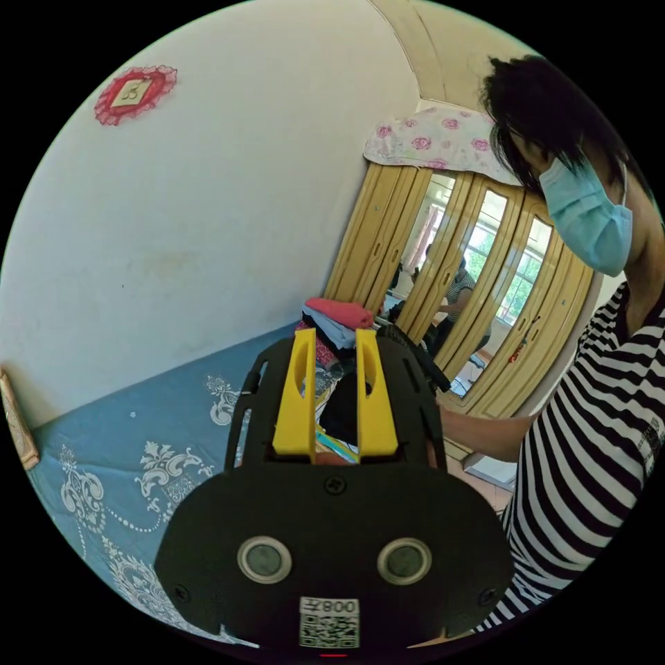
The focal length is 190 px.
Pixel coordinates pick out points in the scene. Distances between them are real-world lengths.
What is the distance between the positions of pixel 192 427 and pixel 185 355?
0.43m

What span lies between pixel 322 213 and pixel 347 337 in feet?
3.00

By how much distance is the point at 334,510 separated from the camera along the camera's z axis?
0.04 meters

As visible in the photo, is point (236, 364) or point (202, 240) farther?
point (236, 364)

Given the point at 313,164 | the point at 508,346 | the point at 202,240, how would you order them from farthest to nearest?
the point at 508,346, the point at 313,164, the point at 202,240

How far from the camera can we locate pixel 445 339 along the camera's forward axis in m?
1.52

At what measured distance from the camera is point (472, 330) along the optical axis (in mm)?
1318

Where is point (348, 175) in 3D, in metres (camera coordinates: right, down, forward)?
(0.094, -1.275, 1.195)

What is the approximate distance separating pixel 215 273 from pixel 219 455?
32.67 inches

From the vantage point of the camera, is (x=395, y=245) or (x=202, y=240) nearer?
(x=202, y=240)

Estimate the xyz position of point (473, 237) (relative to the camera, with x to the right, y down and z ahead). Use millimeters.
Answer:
(1061, -790, 1154)

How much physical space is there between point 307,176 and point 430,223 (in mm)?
966

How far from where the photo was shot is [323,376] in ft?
4.18

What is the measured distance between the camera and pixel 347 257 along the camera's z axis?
1615 millimetres

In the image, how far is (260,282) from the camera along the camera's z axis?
1.13 m

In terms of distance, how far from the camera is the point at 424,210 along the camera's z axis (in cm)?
122.9

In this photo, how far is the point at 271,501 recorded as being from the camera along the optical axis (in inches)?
1.66

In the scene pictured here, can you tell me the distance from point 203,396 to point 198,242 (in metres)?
0.72

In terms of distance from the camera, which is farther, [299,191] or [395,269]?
[395,269]

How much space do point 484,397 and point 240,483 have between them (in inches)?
78.07

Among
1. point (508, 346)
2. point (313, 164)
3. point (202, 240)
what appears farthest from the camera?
point (508, 346)

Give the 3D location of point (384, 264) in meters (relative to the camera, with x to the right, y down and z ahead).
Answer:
(0.393, -0.608, 1.474)

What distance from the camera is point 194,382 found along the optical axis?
33.08 inches
